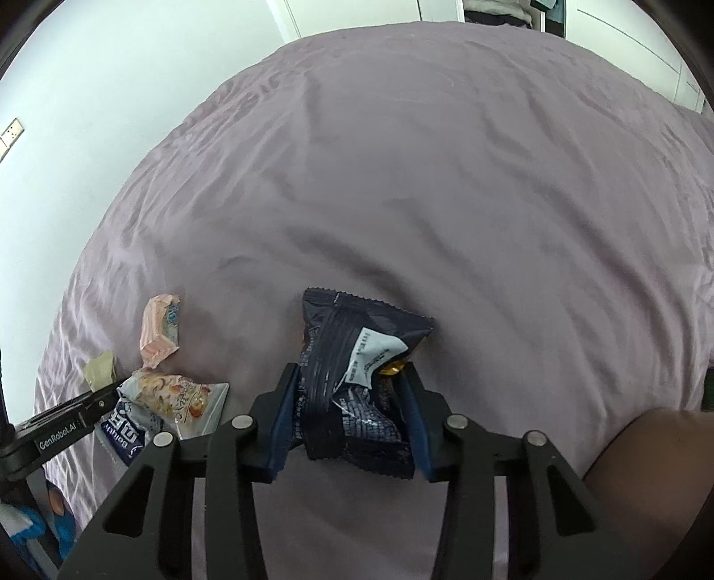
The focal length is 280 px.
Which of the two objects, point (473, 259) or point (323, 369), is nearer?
point (323, 369)

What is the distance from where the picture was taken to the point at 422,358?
11.9 cm

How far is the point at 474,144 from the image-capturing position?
16.8 centimetres

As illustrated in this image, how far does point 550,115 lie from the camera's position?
0.553 ft

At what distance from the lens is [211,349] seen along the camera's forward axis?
145 mm

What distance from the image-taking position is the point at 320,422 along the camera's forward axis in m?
0.082

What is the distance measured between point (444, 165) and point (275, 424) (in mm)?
180

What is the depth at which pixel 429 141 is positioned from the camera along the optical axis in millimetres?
177

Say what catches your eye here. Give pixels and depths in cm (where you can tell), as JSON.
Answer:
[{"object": "pink packet", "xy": [159, 330], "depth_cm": 14.2}, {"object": "dark navy snack packet", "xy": [357, 379], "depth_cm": 8.4}, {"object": "light blue packet", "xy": [128, 431]}]

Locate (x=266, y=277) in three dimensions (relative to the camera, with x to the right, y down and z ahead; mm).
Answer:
(-48, -13, 155)

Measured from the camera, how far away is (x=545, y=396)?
98mm

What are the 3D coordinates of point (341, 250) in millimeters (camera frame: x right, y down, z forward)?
(-4, -27, 152)

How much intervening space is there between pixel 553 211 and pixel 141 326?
30.2 cm

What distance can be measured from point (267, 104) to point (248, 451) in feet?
1.246

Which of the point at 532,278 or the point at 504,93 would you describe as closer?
the point at 532,278

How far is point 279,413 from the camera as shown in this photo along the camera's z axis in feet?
0.249

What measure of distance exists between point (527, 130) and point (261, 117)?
28.7 cm
